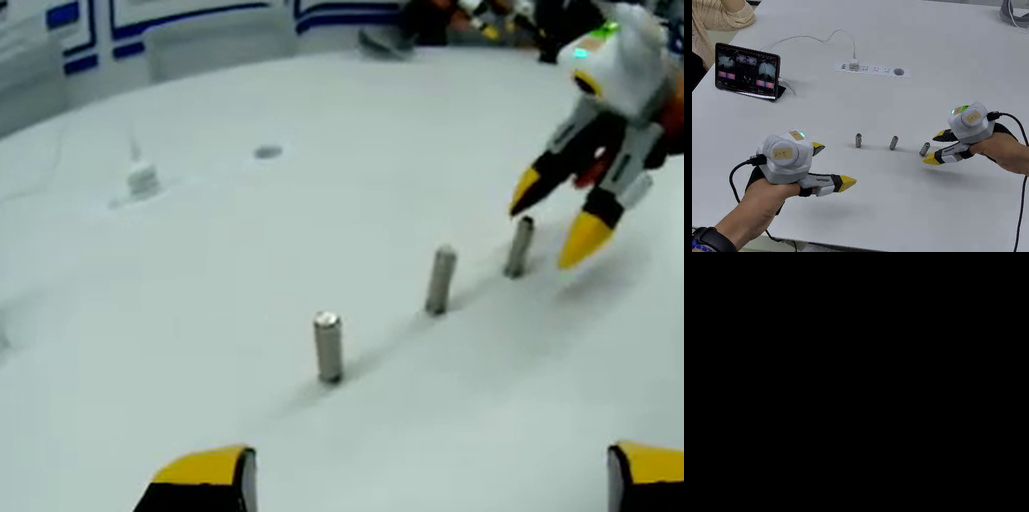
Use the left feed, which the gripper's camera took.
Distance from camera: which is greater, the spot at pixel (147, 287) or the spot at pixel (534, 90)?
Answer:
The spot at pixel (534, 90) is the more distant one.
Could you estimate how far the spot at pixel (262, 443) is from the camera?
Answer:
About 22.2 cm.
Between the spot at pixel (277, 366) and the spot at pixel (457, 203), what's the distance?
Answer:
About 26.5 cm.
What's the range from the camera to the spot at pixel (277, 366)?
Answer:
Roughly 26.7 cm from the viewpoint.
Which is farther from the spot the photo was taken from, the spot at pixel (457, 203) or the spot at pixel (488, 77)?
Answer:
That would be the spot at pixel (488, 77).
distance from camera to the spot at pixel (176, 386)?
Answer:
The spot at pixel (176, 386) sits about 25.2 cm away.
